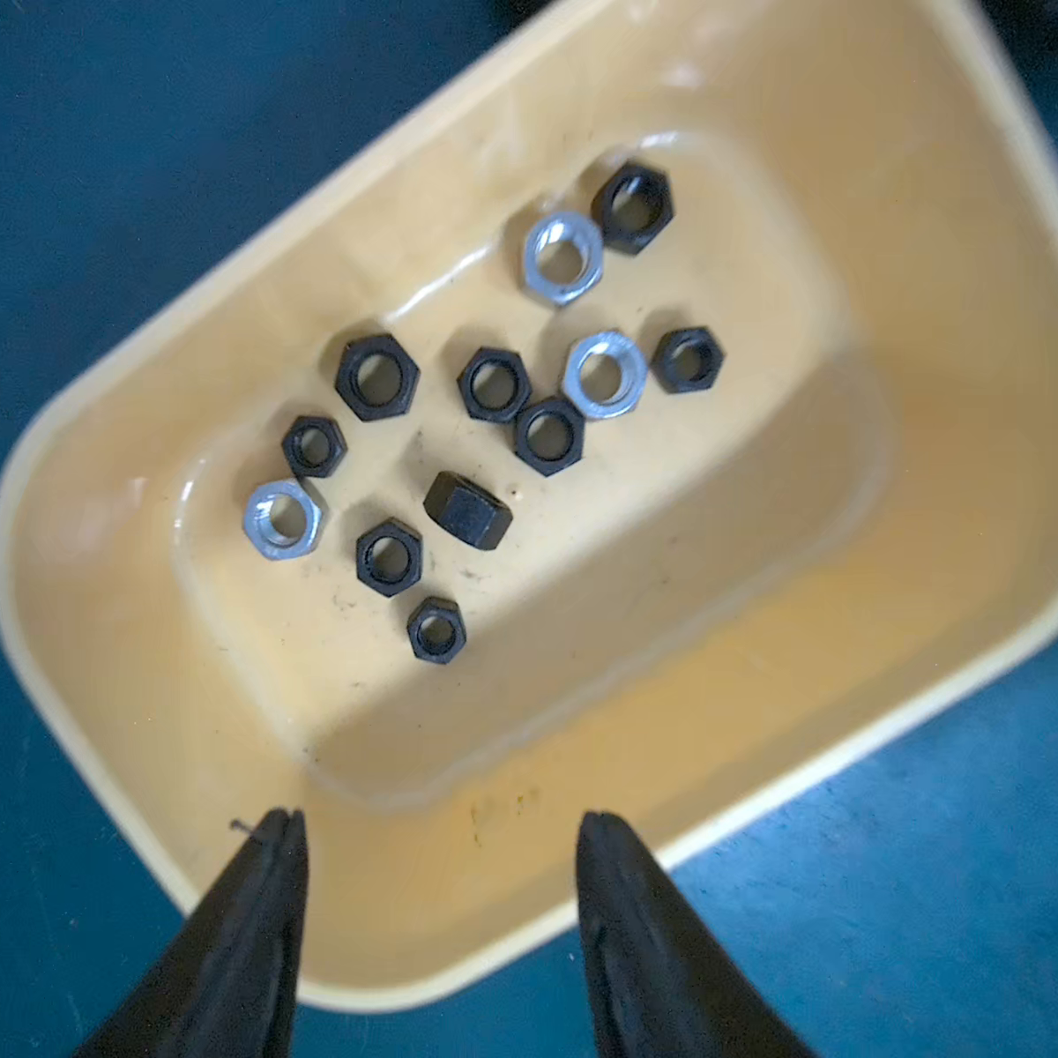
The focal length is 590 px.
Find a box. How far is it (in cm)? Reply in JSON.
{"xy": [998, 476], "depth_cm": 15.0}
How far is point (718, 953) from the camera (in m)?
0.068
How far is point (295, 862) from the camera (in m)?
0.086
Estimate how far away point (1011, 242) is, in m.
0.123
